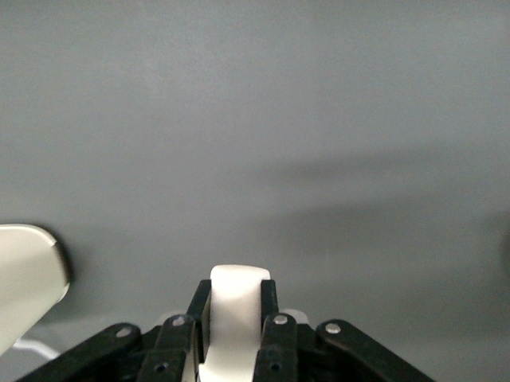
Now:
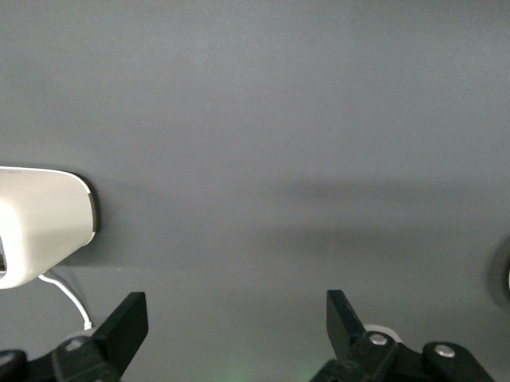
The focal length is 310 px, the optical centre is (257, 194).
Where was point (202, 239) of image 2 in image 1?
[187, 274]
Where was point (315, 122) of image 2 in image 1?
[290, 131]
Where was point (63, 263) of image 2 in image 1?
[40, 324]
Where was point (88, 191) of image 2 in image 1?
[51, 242]
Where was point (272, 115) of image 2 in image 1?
[242, 130]
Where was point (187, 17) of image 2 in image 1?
[130, 36]
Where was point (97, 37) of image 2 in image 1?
[32, 71]
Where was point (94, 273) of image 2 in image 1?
[76, 327]
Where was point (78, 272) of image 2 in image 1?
[58, 329]
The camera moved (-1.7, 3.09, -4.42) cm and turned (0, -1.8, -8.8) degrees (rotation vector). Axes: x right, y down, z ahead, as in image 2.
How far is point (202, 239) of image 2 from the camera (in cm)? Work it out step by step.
In image 1: (187, 274)
Lens distortion: small
Without the rotation = (187, 274) rotated by (0, 1.8, 8.8) degrees = (186, 263)
Disparity in y = 263 − 239 = 24 px
Pixels from centre = 263 − 194 = 69 px
Depth = (focal length × move down − pixels from centre × move ahead) ÷ disparity = (310 × 3.09 − 69 × (-4.42)) ÷ 24 = (957.9 − (-304.98)) ÷ 24 = 1262.88 ÷ 24 = 52.6 cm
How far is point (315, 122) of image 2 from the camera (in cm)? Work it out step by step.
In image 1: (290, 131)
Lens distortion: small
Without the rotation = (290, 131) rotated by (0, 1.8, 8.8) degrees = (309, 137)
Disparity in y = 137 − 122 = 15 px
Pixels from centre = 137 − 194 = -57 px
Depth = (focal length × move down − pixels from centre × move ahead) ÷ disparity = (310 × 3.09 − (-57) × (-4.42)) ÷ 15 = (957.9 − 251.94) ÷ 15 = 705.96 ÷ 15 = 47.1 cm
